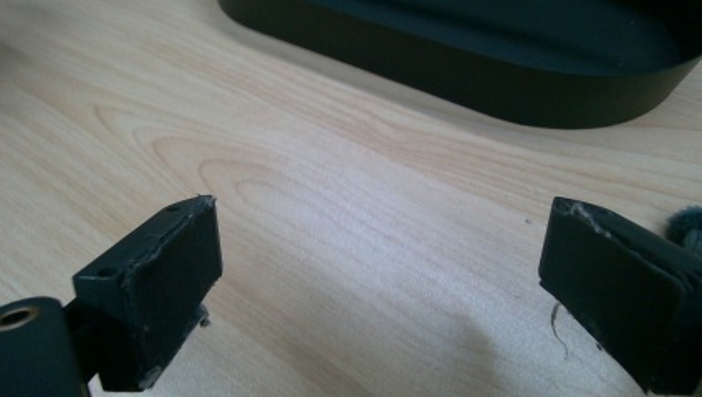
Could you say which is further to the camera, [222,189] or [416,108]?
[416,108]

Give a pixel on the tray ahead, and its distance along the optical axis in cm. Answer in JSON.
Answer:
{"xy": [497, 91], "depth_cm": 16.1}

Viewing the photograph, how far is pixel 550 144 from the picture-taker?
161 millimetres

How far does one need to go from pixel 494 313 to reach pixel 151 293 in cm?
10.2

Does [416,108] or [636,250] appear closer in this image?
[636,250]

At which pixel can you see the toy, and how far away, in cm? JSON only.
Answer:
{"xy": [684, 227], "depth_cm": 12.4}

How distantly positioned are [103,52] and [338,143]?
6.38 inches

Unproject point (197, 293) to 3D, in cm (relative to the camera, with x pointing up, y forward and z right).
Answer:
(-2.1, 8.0, -3.4)

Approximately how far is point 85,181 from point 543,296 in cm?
19.1

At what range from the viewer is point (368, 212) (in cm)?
14.4

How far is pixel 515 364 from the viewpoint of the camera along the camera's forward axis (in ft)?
0.36

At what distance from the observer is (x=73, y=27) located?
229mm

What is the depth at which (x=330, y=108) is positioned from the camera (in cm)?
17.9

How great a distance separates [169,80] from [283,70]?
6.3cm

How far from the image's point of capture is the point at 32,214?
149 millimetres

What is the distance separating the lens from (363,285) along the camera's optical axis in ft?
0.42

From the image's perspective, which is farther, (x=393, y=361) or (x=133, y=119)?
(x=133, y=119)

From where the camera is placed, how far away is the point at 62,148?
0.17m

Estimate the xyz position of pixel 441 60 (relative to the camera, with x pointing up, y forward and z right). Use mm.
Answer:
(63, 164, 42)
